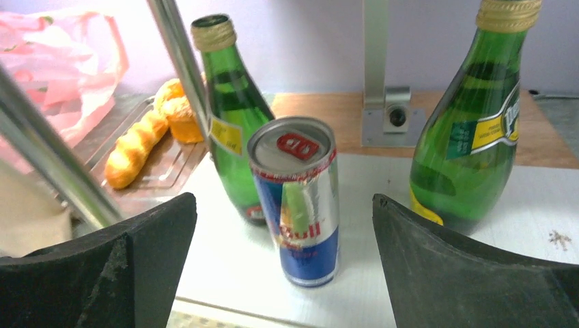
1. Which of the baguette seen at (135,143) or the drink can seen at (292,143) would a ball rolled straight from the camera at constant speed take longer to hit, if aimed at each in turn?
the baguette
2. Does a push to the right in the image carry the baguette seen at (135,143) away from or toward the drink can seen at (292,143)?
toward
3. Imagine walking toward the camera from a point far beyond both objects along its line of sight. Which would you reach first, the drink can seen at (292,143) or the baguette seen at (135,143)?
the baguette
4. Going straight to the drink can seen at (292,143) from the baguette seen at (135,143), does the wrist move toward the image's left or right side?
right
